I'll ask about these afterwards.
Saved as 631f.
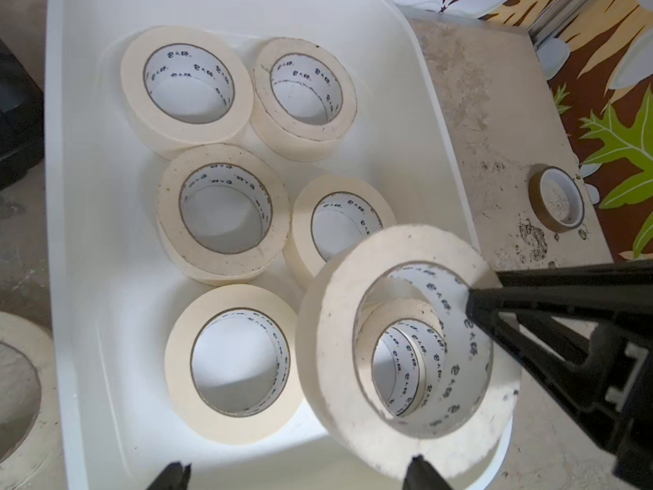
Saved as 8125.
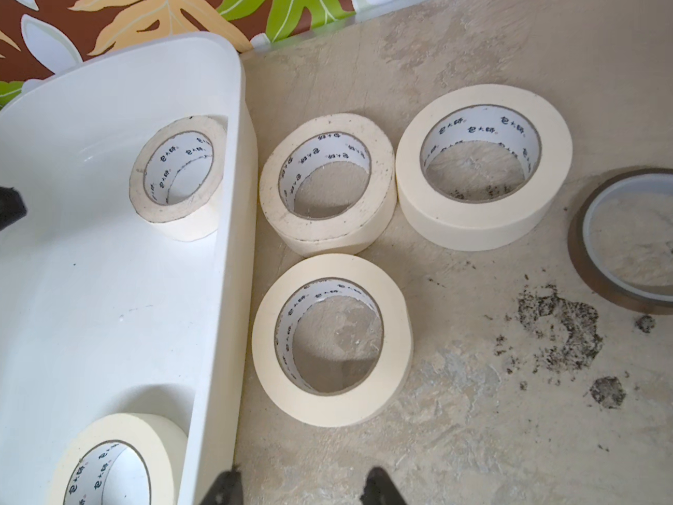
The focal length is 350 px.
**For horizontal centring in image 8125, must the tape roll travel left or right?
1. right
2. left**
2

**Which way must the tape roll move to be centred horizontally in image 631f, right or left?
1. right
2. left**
1

